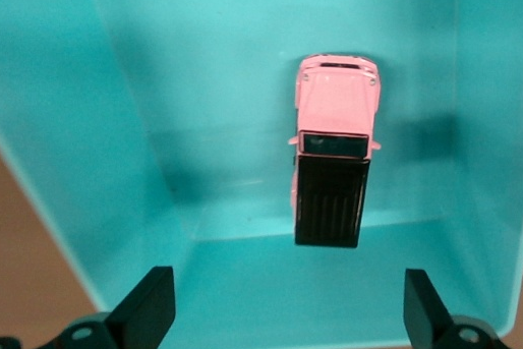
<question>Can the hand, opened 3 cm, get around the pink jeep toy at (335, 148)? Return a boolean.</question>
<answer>False</answer>
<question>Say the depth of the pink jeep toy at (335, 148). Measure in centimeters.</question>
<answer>It's 23.7 cm away.</answer>
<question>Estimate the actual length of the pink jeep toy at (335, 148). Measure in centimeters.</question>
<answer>My estimate is 12.3 cm.</answer>
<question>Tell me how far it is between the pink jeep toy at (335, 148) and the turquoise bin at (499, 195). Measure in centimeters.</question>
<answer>approx 9.5 cm</answer>
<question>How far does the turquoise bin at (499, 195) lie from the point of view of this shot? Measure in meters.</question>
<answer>The camera is 0.215 m from the turquoise bin at (499, 195).</answer>
